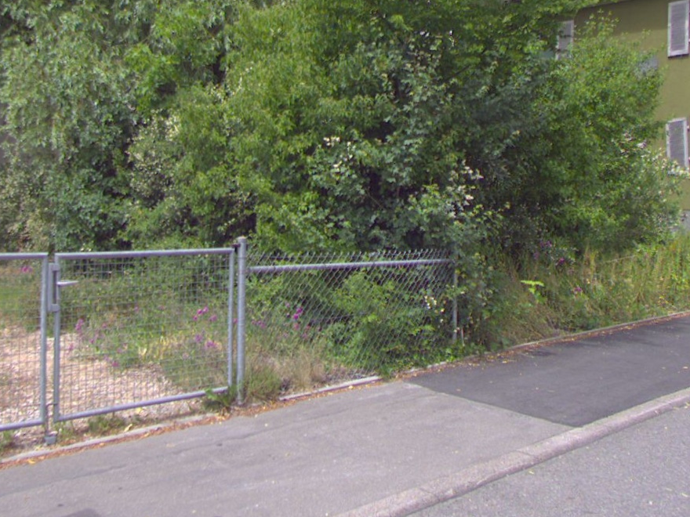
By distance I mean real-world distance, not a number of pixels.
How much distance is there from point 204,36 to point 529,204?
5.58 m

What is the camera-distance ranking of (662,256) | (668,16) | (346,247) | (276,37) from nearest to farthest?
1. (346,247)
2. (276,37)
3. (662,256)
4. (668,16)

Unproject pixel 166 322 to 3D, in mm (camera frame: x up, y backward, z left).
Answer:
(-589, -7340, 1712)

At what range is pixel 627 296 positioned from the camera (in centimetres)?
1078

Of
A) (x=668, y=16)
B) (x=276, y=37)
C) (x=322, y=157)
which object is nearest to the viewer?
(x=322, y=157)

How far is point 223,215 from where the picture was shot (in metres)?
10.1

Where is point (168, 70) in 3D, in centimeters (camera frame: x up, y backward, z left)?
(281, -1168, 272)

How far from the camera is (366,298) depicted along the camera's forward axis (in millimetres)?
6991

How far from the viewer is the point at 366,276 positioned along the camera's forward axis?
7.76 meters

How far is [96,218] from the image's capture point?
11398mm

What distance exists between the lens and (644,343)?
869 cm

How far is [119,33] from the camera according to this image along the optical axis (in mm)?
12914

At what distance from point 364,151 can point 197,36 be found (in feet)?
21.6

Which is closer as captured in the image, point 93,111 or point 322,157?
point 322,157

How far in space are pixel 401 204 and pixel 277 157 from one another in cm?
148

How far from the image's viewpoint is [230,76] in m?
9.88

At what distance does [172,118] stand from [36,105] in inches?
135

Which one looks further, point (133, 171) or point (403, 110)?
point (133, 171)

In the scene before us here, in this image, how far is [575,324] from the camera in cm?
971

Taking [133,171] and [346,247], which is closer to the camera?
[346,247]

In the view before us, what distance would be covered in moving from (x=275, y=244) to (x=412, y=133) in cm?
172

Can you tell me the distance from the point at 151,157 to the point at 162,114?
2.05 feet

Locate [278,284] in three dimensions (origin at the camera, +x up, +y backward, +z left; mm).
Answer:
(-242, -7573, 659)
